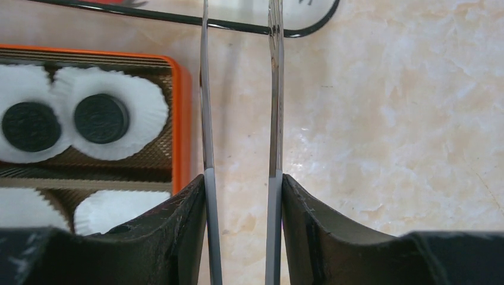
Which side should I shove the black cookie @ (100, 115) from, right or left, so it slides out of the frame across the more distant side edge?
Left.

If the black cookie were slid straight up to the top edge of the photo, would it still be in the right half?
No.

